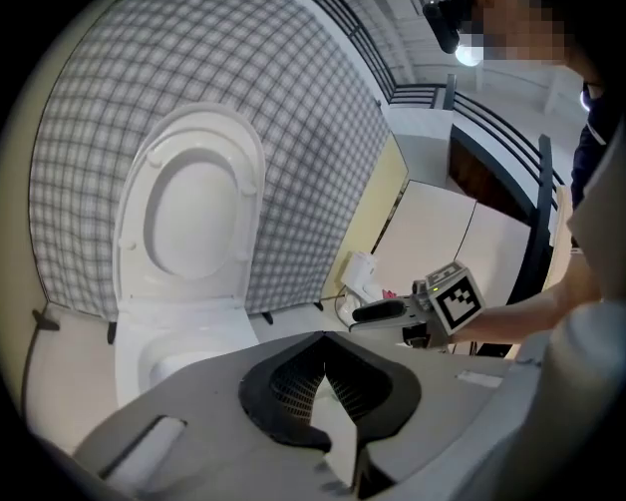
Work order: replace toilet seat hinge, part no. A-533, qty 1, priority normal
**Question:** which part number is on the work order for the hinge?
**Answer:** The part number for the hinge is A-533.

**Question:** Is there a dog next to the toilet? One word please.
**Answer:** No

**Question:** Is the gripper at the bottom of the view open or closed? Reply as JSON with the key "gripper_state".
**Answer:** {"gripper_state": "open"}

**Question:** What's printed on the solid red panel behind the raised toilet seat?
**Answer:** The panel behind the toilet seat isn't solid red; it has a grey and white checked pattern.

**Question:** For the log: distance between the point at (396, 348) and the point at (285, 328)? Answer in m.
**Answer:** 1.071 metres

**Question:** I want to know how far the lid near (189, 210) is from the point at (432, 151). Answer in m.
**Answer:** 2.712 metres

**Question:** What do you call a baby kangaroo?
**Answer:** A baby kangaroo is called a joey.

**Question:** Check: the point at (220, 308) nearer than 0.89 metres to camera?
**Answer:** yes

